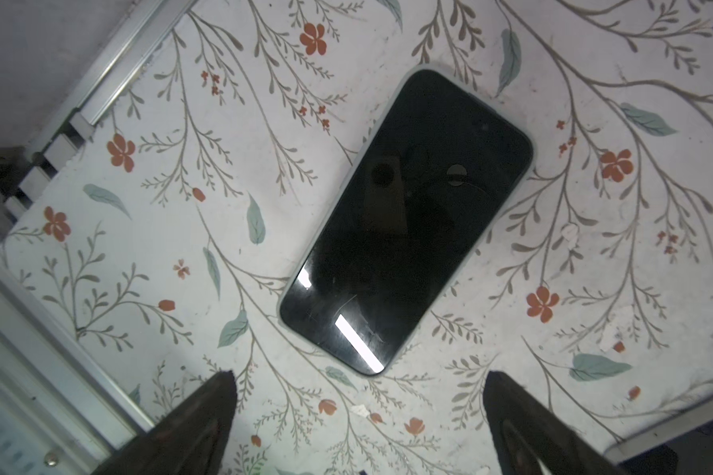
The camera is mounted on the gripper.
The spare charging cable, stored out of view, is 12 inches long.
Could you tell me the side and height adjustment to line the gripper up with the black-screened phone located at (407,220)? Use a full sentence.
Pointing the fingers straight at the black-screened phone located at (407,220) calls for a shift of 22 millimeters right and 33 millimeters up.
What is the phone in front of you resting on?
The phone is lying on a white surface with a floral pattern.
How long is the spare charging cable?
12 inches
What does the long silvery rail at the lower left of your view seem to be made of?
It seems to be made of metal.
If we only count the gripper's forward direction, how far is the black-screened phone located at (407,220) from the fingertips? Use a full sentence.
The axial distance from the jaws to the black-screened phone located at (407,220) is 61 millimeters.
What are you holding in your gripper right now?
Nothing.
